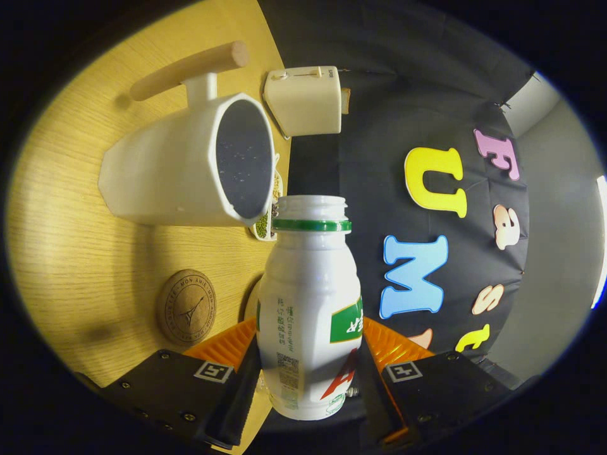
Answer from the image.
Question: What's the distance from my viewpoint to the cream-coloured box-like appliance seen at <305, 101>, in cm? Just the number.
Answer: 35.3

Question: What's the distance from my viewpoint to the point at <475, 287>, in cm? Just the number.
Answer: 65.2

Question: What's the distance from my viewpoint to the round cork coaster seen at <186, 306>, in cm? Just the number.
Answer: 16.8

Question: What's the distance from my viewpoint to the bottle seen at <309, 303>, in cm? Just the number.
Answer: 8.3

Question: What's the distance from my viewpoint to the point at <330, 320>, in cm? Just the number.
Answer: 8.3

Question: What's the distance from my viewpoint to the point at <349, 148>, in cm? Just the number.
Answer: 72.5

